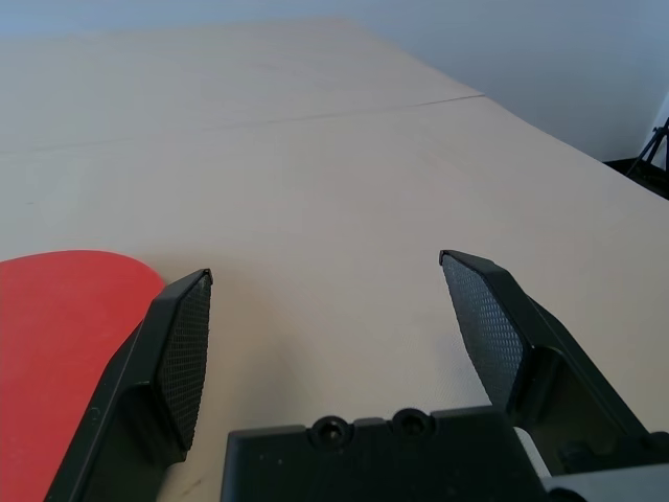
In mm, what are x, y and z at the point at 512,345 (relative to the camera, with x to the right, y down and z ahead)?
(40, 21, 89)

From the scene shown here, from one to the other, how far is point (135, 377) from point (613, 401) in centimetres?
8.9

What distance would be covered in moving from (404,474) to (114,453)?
0.051 meters

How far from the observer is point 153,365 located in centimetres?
8.3

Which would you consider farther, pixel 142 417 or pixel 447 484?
pixel 142 417

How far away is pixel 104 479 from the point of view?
0.222 ft

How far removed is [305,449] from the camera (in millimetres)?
63

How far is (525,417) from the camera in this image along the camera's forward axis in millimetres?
92

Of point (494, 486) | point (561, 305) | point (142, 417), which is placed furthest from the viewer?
point (561, 305)

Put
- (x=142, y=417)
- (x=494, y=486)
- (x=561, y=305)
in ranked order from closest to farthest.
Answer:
(x=494, y=486) → (x=142, y=417) → (x=561, y=305)

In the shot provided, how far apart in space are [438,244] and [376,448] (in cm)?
19.5

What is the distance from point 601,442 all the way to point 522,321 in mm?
26

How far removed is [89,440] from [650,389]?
0.215 metres

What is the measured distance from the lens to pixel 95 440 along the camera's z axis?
2.71 inches

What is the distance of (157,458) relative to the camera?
86 mm

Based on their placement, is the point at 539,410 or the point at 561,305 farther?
the point at 561,305

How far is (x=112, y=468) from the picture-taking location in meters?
0.071

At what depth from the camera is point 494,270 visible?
4.28 inches

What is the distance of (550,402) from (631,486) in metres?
0.027

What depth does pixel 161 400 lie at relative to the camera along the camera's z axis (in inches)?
3.26

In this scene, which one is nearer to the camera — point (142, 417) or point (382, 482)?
point (382, 482)

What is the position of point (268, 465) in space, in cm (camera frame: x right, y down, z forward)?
(-0.9, 3.2, 6.1)

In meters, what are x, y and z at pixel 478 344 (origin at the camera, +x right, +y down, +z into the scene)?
(0.039, 0.025, 0.108)
